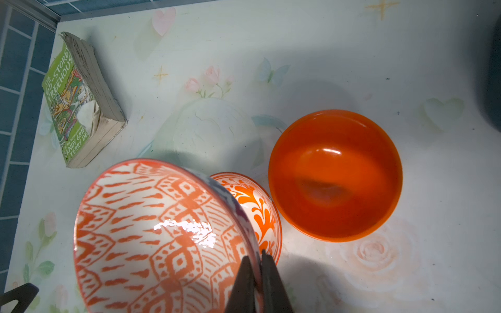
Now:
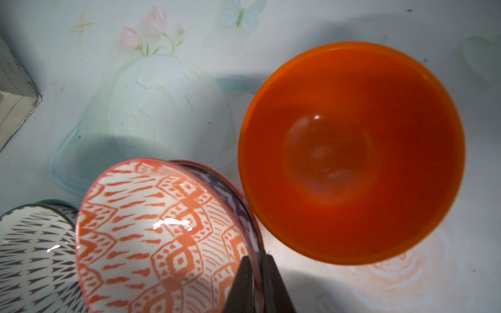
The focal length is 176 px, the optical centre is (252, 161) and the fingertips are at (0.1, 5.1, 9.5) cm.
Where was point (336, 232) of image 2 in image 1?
[328, 225]
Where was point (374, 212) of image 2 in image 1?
[355, 213]
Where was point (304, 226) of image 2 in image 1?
[308, 220]
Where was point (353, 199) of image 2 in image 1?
[341, 205]
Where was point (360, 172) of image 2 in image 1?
[347, 187]
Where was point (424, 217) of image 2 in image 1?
[380, 215]
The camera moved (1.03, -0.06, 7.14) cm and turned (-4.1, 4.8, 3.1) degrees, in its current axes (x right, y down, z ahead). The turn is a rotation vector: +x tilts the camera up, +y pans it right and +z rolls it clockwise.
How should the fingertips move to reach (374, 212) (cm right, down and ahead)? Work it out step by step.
Match in image 1: (355, 213)
Lens distortion: small
Corrected for the turn = (355, 213) rotated by (4.1, -4.8, -3.1) degrees = (337, 193)
Disparity in x = 337 - 374 = -37 px
Pixels from centre = 337 - 252 = 85 px
Depth = (focal length × move right - pixels from centre × move ahead) / disparity = (176 × 1.03 - 85 × 7.14) / (-37) = (181.28 - 606.9) / (-37) = -425.62 / (-37) = 11.5 cm
Right of the camera ≈ 8.0 cm
Down from the camera ≈ 3.1 cm
From the fingertips = (right, down, depth) - fingertips = (8.0, 3.1, 11.5) - (0.1, 5.1, 9.5) = (7.9, -2.0, 2.0) cm
Between the fingers? no
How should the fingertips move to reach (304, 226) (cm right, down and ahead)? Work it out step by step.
Match in image 1: (308, 220)
Lens distortion: small, but non-square pixels can throw off triangulation
Depth by eye ≈ 11.6 cm
Right of the camera ≈ 3.5 cm
Down from the camera ≈ 4.0 cm
From the fingertips = (right, down, depth) - fingertips = (3.5, 4.0, 11.6) - (0.1, 5.1, 9.5) = (3.4, -1.1, 2.1) cm
Between the fingers? no
